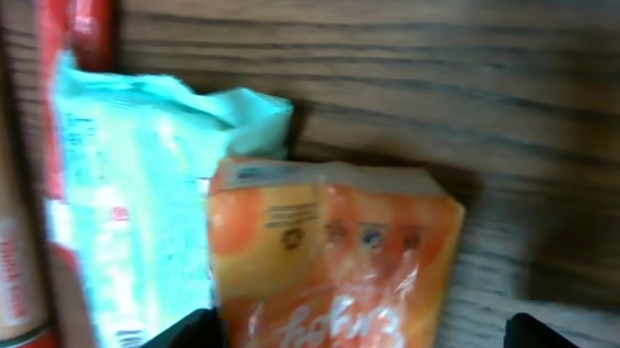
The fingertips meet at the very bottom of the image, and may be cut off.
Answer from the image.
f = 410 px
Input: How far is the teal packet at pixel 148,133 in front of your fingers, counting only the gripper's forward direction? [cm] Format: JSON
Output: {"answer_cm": 2.7}
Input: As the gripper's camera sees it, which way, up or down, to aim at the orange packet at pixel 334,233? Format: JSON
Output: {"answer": "up"}
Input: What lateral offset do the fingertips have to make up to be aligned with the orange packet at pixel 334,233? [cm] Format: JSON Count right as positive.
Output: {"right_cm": -0.6}
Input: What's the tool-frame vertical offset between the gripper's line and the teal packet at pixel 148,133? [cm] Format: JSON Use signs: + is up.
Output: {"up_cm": 3.9}
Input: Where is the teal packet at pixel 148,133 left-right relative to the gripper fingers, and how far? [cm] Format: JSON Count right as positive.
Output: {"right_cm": -5.5}
